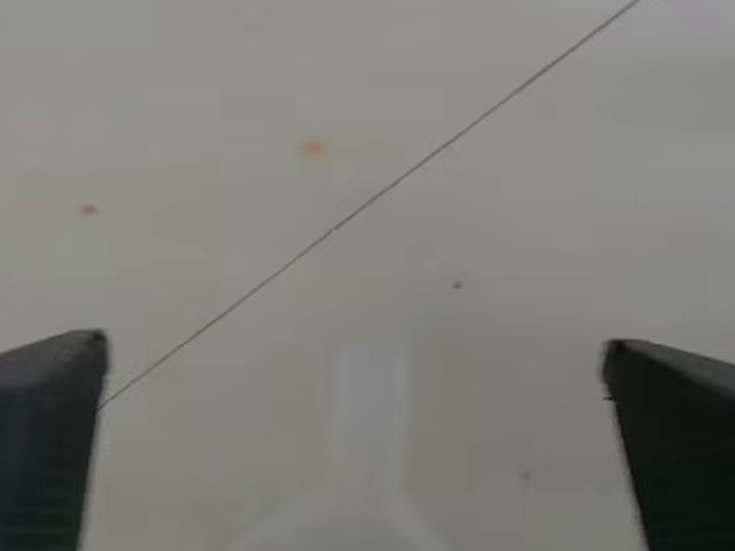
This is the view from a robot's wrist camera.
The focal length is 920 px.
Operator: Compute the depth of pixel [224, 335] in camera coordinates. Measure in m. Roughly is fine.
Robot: It's roughly 0.22 m from the lens.
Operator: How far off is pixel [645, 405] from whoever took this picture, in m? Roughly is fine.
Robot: 0.09 m.
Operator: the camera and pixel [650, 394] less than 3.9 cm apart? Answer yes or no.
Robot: No
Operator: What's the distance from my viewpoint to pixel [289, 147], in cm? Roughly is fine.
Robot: Roughly 29 cm from the viewpoint.
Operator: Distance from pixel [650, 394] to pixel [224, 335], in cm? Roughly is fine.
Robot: ~14 cm
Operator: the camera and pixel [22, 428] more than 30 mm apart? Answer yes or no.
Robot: Yes
